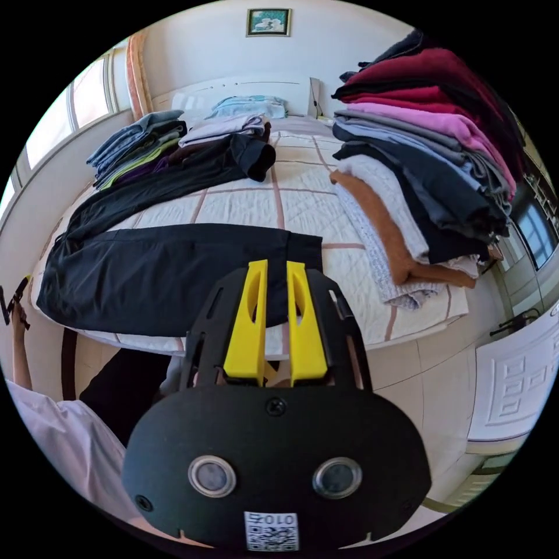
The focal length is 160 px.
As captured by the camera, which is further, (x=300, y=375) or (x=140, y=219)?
(x=140, y=219)

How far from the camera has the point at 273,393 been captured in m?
0.048

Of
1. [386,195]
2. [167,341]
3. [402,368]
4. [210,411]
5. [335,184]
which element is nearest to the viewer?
[210,411]

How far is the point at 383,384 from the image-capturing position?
69.6 centimetres

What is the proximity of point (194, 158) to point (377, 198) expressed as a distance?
50.6 centimetres

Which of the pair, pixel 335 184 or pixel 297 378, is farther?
pixel 335 184

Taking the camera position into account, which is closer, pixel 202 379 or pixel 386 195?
pixel 202 379

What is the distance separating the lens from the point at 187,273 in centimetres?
24.0

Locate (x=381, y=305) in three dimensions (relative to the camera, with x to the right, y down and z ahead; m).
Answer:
(0.168, 0.031, 0.232)

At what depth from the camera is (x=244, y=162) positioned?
0.329m

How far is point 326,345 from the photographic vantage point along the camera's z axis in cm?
6.9

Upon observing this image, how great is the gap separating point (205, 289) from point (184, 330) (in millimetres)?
74

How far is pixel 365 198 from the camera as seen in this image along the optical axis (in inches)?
9.49

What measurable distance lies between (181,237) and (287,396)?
305 millimetres

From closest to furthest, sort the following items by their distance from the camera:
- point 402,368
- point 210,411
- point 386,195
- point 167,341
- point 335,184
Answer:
point 210,411 → point 386,195 → point 167,341 → point 335,184 → point 402,368

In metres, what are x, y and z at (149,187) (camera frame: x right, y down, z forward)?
(-0.412, -0.317, 0.365)

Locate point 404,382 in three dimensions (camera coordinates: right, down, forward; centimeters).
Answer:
(75.4, 57.0, 69.4)

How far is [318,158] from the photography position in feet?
1.533

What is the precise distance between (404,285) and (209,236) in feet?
1.100

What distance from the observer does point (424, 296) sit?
0.705 feet

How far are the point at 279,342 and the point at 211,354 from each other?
0.191 meters

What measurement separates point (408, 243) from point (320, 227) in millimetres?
164

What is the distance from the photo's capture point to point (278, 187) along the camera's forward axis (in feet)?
1.173
